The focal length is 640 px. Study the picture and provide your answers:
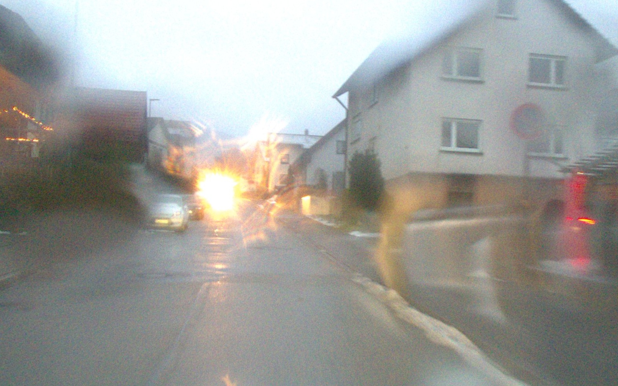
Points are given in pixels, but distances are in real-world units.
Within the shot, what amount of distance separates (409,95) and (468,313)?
1961cm

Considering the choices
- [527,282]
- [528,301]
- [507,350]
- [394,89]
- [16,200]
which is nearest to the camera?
[507,350]

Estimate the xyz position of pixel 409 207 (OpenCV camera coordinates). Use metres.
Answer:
(4.17, 0.57, 26.19)

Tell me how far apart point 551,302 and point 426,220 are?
17588 millimetres

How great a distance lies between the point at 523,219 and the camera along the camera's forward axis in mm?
27052

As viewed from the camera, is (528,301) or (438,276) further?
(438,276)

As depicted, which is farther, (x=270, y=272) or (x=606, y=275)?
(x=270, y=272)

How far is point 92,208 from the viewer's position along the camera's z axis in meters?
23.7

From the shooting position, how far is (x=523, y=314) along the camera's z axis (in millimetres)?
8248

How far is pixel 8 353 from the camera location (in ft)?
22.0

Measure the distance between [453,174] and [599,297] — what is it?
18320 millimetres

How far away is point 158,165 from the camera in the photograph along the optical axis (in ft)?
206

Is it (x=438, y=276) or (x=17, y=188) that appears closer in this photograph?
(x=438, y=276)

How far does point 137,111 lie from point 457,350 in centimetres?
3997

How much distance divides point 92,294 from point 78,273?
317 cm

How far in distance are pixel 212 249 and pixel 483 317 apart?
37.4 feet

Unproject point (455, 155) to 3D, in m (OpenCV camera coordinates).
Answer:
(6.19, -1.51, 26.69)

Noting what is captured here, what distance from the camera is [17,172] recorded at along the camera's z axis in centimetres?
2004

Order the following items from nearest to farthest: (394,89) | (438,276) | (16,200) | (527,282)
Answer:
(527,282)
(438,276)
(16,200)
(394,89)

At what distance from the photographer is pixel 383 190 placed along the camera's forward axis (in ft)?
89.1

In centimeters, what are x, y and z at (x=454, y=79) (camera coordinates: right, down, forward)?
(620, -461, 2689)

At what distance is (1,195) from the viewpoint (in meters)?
19.8

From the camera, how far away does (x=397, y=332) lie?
7.54 m
